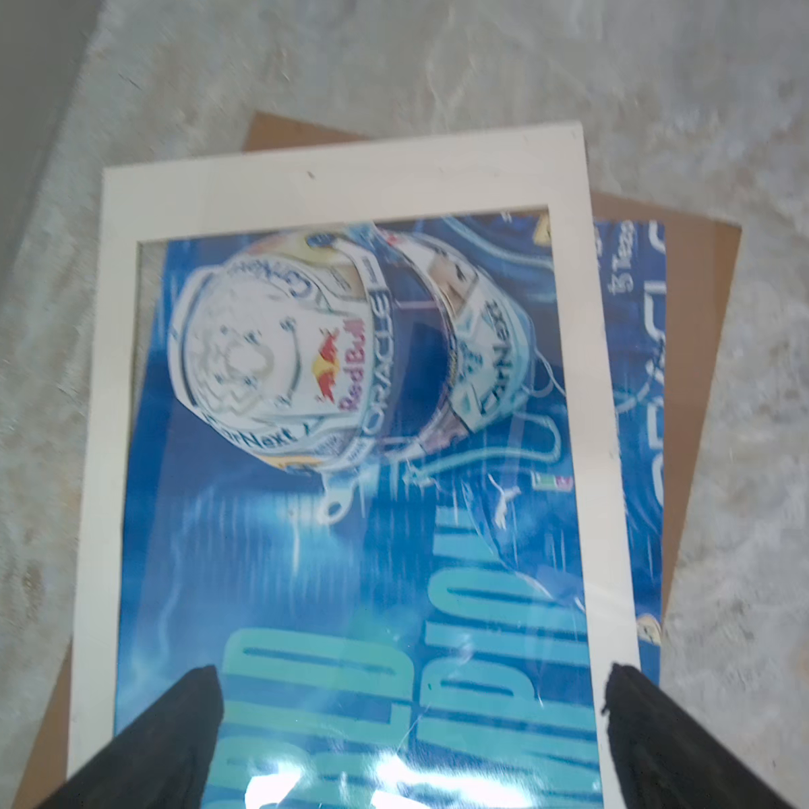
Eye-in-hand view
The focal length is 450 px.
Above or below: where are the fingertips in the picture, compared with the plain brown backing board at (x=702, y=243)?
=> Below
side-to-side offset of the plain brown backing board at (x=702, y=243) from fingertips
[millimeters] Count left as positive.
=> -171
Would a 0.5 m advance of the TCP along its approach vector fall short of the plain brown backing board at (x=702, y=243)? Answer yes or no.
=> No
